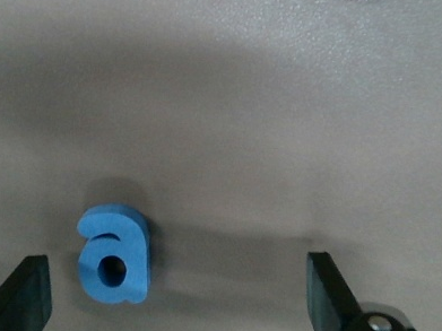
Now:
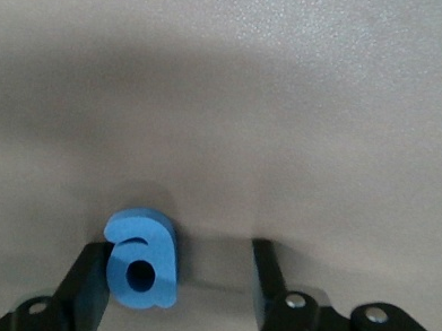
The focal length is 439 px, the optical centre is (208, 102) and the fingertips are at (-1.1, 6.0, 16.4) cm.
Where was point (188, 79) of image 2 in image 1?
[166, 78]
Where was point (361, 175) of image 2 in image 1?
[334, 179]
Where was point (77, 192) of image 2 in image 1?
[54, 185]
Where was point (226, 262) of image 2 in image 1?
[201, 258]
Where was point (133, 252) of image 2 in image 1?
[106, 247]
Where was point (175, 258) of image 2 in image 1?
[147, 254]
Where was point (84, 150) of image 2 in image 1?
[61, 145]
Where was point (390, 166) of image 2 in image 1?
[363, 171]
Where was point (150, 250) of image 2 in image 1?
[123, 245]
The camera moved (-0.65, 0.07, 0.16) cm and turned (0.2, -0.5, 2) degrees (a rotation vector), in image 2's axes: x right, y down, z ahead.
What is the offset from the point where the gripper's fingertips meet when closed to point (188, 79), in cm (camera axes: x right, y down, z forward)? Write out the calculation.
Same point in image 1: (166, 78)
Lens distortion: small
Without the rotation = (166, 78) rotated by (-0.2, 0.5, -2) degrees = (169, 81)
Shift in x = 169 - 188 = -19 px
Pixels from centre = 169 - 208 = -39 px
Depth = (focal length · move right - pixels from centre · move ahead) / shift = (439 · (-0.65) - (-39) · 0.16) / (-19) = (-285.35 - (-6.24)) / (-19) = -279.11 / (-19) = 14.7 cm
Right of the camera = (x - centre x) · depth / focal length = (188 - 208) · 14.7 / 439 = -0.7 cm
Down from the camera = (y - centre y) · depth / focal length = (79 - 102) · 14.7 / 439 = -0.8 cm
Offset = (right, down, depth) - fingertips = (-0.7, -0.8, 14.7) - (-1.1, 6.0, 16.4) = (0.4, -6.8, -1.7) cm
If I closed now, would that point be between the fingertips? no
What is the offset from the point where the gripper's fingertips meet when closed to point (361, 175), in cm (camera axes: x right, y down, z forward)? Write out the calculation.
Same point in image 1: (334, 179)
Lens distortion: small
Without the rotation = (334, 179) rotated by (-0.2, 0.5, -2) degrees = (341, 176)
Shift in x = 341 - 361 = -20 px
Pixels from centre = 341 - 208 = 133 px
Depth = (focal length · move right - pixels from centre · move ahead) / shift = (439 · (-0.65) - 133 · 0.16) / (-20) = (-285.35 - 21.28) / (-20) = -306.63 / (-20) = 15.3 cm
Right of the camera = (x - centre x) · depth / focal length = (361 - 208) · 15.3 / 439 = 5.3 cm
Down from the camera = (y - centre y) · depth / focal length = (175 - 102) · 15.3 / 439 = 2.5 cm
Offset = (right, down, depth) - fingertips = (5.3, 2.5, 15.3) - (-1.1, 6.0, 16.4) = (6.4, -3.5, -1.1) cm
If I closed now, would that point be between the fingertips? no
